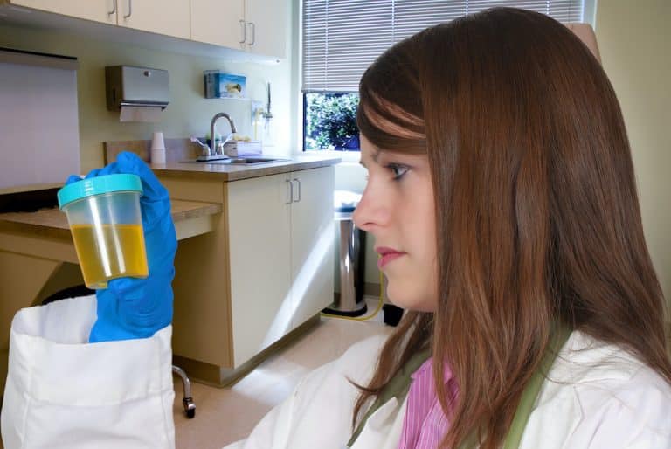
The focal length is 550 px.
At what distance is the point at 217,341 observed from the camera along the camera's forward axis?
97.0 inches

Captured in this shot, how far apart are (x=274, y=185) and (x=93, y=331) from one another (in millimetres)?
1898

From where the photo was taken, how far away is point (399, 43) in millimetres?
730

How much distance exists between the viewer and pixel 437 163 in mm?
645

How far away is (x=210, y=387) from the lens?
8.23 ft

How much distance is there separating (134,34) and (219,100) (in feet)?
3.28

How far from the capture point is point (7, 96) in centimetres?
195

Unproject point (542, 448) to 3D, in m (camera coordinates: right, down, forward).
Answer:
(0.22, 0.24, 0.59)

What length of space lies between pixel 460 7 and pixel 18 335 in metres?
3.34

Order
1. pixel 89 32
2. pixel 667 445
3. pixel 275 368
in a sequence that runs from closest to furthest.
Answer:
pixel 667 445
pixel 89 32
pixel 275 368

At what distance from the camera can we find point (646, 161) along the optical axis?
3100mm

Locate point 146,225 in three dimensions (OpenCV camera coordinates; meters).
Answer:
(-0.33, 0.00, 0.98)

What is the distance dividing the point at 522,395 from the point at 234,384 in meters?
2.12

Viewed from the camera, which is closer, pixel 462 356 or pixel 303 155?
pixel 462 356

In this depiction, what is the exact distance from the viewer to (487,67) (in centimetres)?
63

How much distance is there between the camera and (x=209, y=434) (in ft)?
6.98

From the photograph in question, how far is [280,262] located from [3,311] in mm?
1220

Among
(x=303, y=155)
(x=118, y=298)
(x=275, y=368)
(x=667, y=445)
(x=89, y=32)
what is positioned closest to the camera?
(x=667, y=445)

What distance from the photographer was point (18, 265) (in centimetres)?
199

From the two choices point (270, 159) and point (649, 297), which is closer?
point (649, 297)

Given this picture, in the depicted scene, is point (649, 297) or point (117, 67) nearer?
point (649, 297)

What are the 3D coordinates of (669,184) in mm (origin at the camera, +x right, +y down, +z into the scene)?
(1858, -221, 3080)

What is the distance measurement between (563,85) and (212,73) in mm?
2700
